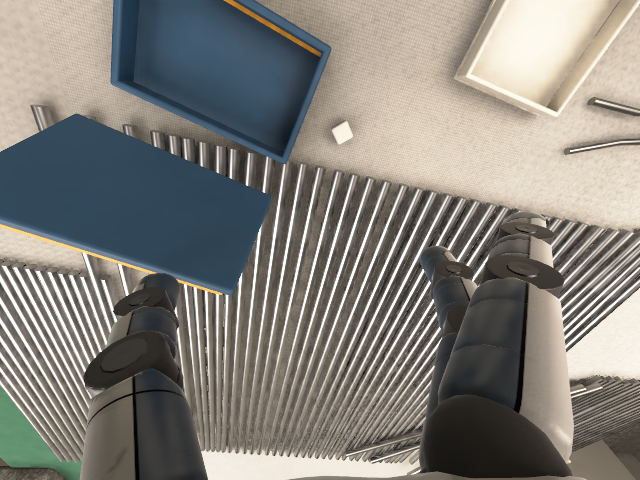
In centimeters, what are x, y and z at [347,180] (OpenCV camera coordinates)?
(4.0, -8.7, 35.5)

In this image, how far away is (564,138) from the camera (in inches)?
13.02

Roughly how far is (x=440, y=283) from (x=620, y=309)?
70.3cm

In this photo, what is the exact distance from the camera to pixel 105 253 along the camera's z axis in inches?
6.94

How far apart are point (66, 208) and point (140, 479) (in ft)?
0.701

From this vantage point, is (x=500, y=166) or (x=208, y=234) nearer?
(x=208, y=234)

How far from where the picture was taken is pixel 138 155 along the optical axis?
0.766 feet

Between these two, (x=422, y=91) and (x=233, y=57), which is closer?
(x=233, y=57)

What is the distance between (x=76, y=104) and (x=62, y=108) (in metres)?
0.020

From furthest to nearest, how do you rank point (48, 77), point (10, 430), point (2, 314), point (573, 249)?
point (10, 430), point (2, 314), point (573, 249), point (48, 77)

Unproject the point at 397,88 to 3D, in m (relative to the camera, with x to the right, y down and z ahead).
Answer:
(0.095, -0.186, 0.298)

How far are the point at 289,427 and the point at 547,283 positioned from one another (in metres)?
0.847

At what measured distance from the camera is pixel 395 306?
0.464 meters

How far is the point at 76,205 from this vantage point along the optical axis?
0.605 ft

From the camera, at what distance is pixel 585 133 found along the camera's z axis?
0.328 metres

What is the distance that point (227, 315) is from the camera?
46.8 cm

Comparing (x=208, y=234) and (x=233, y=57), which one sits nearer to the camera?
(x=208, y=234)

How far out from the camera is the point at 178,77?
285 mm

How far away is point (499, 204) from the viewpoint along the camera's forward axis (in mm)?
378

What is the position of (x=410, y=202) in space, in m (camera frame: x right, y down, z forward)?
(0.135, -0.056, 0.361)

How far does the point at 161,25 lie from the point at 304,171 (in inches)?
8.45

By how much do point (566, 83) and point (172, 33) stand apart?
45.2 centimetres

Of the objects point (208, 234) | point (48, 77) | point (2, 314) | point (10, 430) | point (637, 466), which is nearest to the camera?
point (208, 234)
